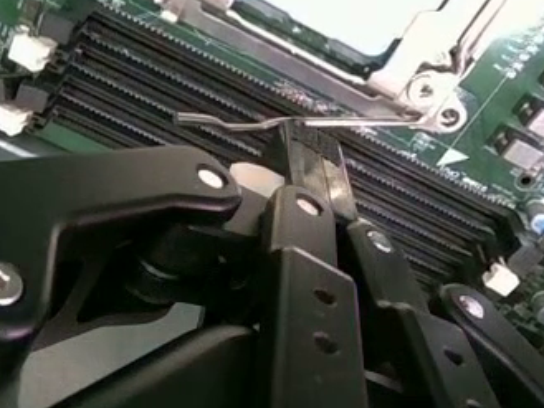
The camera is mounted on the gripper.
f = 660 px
distance from the surface at (x=524, y=123) to the surface at (x=366, y=360)? Roughly is fine.
about 10cm
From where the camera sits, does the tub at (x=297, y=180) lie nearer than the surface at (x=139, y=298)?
I don't see the tub anywhere in the frame.
Which is further into the scene, the surface at (x=190, y=276) or the thin locking lever at (x=245, y=124)?
the thin locking lever at (x=245, y=124)
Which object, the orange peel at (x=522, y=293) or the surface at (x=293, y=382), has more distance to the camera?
This image doesn't seem to have an orange peel in it.
